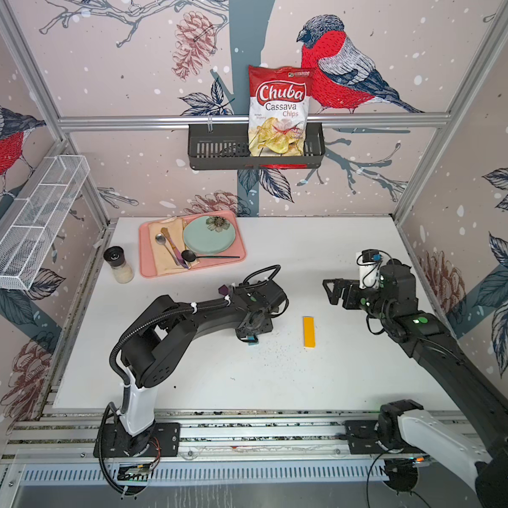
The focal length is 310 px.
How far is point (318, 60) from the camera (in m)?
0.85
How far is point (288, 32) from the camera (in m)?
0.80
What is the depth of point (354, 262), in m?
1.09
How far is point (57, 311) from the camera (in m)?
0.97
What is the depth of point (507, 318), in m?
0.78
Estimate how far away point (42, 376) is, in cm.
88.5
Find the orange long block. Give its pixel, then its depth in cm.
(310, 325), 94.2 cm
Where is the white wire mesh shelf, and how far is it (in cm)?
(12, 262), 70.9 cm
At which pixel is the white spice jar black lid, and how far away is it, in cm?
(122, 271), 100.8 cm
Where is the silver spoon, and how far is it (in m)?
(160, 238), 1.145 m
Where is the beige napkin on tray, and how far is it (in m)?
(166, 264), 1.077 m
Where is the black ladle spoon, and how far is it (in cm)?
(186, 255), 109.0 cm
